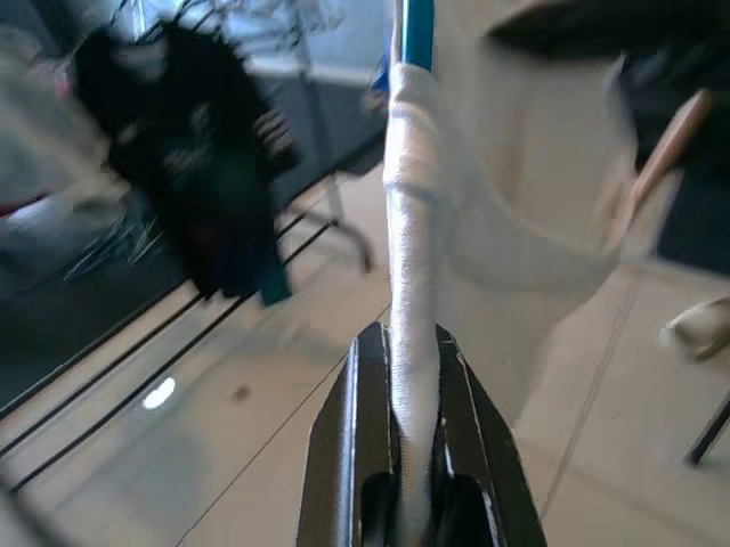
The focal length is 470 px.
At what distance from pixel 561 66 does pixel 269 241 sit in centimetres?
87.4

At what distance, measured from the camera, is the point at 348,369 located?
0.08m

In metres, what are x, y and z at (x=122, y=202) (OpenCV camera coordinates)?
(-0.438, -0.119, 0.818)

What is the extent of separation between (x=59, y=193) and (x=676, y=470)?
4.011 feet

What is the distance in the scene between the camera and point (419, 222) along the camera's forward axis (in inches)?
3.37

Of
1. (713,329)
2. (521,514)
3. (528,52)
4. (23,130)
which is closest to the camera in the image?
(521,514)

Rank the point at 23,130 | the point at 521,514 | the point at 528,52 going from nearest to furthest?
the point at 521,514, the point at 528,52, the point at 23,130

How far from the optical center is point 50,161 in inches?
29.84

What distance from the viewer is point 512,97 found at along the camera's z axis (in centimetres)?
17.0

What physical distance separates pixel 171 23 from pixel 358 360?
93.1 cm

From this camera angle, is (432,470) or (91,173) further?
(91,173)

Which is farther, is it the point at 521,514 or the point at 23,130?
the point at 23,130

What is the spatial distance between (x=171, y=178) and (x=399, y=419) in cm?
91.4

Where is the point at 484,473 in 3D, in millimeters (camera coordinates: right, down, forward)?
(16, 28, 64)

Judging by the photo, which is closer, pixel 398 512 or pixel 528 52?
pixel 398 512

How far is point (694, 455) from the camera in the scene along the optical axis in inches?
35.90

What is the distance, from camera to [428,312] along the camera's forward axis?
0.08 metres

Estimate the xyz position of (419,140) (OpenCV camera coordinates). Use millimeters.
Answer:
(10, -26, 95)

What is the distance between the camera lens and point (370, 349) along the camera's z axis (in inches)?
3.22

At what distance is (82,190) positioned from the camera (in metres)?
0.79

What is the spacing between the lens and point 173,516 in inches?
35.18

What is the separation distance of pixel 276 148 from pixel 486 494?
37.29 inches
